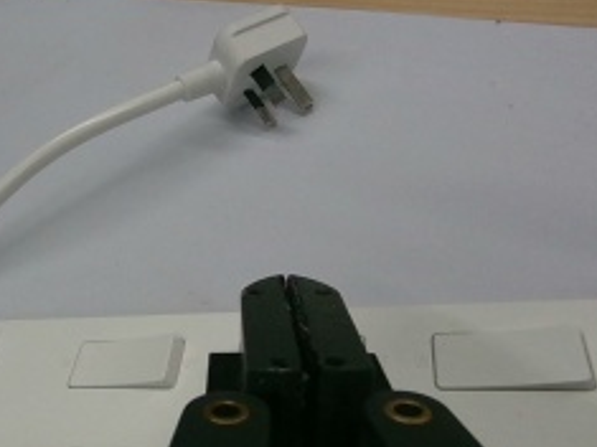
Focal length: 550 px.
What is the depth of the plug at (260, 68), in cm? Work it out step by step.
Actual span ≈ 4.0 cm
Endpoints: (256, 15), (265, 124)
Apparent span = √((265 − 256)² + (124 − 15)²) = 109 px
Depth = focal length × actual span ÷ apparent span = 550 × 4.0 ÷ 109 = 20.2 cm
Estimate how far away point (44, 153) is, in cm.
20.1
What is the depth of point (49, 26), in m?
0.359
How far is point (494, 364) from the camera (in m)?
0.114
